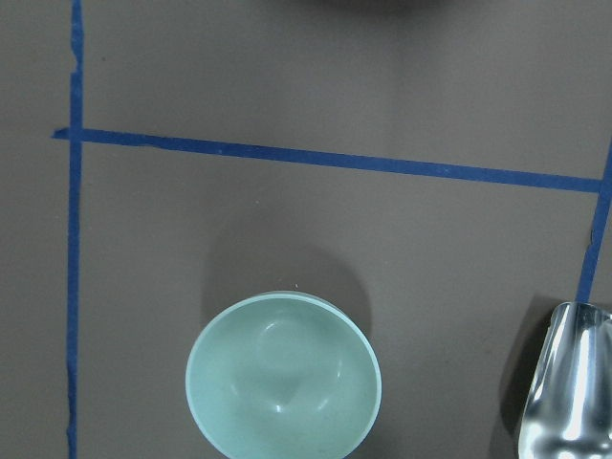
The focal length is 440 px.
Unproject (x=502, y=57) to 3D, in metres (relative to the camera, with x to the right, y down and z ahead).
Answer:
(0.138, -0.120, 0.312)

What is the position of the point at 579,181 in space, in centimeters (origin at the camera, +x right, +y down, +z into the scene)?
(20.1, -3.5, 32.5)

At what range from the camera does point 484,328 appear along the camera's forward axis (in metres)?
0.349

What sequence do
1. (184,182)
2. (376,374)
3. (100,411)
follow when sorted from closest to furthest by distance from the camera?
(376,374) → (184,182) → (100,411)

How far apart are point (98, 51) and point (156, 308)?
0.201 meters

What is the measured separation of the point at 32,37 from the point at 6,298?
208mm

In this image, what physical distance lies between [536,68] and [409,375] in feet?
0.824

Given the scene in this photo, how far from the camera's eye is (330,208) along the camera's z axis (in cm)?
33.8

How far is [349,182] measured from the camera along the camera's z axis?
334 millimetres

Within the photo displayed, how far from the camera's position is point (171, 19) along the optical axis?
12.54 inches

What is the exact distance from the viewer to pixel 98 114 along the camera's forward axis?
334 mm

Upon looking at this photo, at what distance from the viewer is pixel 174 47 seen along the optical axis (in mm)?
322

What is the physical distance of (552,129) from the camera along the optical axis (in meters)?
0.319

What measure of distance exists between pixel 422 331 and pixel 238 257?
158 mm

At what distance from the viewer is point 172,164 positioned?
33.8cm

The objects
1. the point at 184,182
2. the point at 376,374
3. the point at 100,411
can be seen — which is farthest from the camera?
the point at 100,411

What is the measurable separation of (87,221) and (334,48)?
23.1 centimetres

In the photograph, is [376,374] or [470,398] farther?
[470,398]

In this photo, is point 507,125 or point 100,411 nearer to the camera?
point 507,125

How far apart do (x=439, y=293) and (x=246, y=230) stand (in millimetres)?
159

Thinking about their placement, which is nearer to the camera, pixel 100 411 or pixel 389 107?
pixel 389 107

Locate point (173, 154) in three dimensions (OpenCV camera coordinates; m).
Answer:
(-0.102, -0.056, 0.336)

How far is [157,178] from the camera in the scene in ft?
1.116
